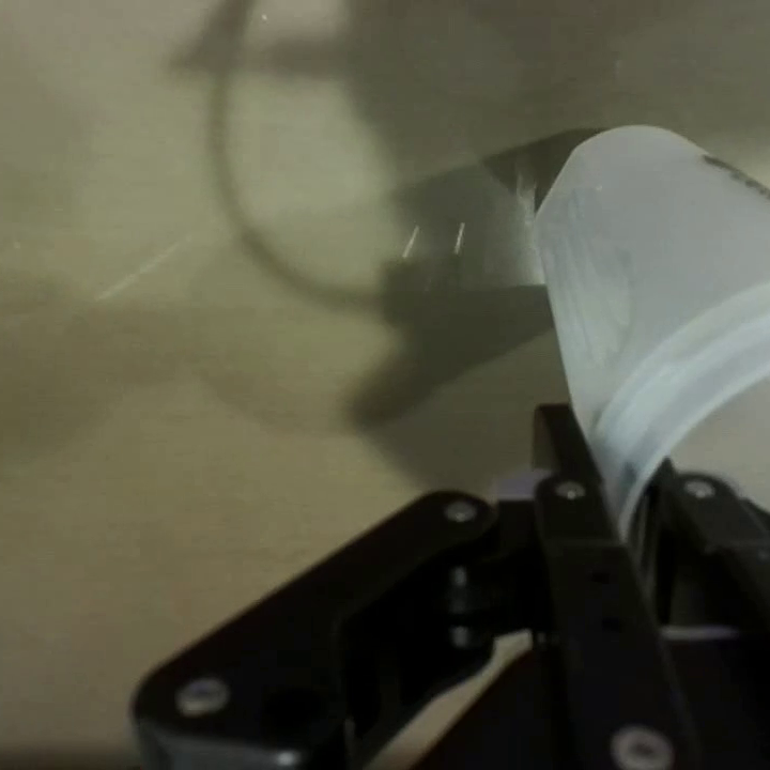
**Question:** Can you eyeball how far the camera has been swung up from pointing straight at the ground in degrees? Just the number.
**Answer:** 28

